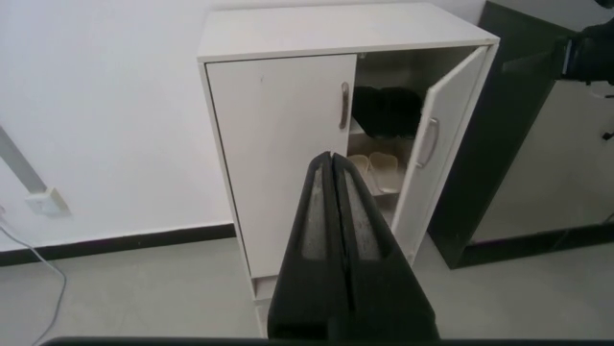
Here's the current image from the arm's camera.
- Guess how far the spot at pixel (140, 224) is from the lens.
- 89.2cm
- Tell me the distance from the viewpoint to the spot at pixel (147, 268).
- 90.7cm
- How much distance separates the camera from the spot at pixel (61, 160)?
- 72.8cm
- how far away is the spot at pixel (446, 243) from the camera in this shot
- 90.5cm
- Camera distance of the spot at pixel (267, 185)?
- 54.7cm
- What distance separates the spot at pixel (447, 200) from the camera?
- 87.4cm
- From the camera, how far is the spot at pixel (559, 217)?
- 83.0cm
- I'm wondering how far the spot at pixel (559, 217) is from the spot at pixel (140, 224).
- 113.5cm
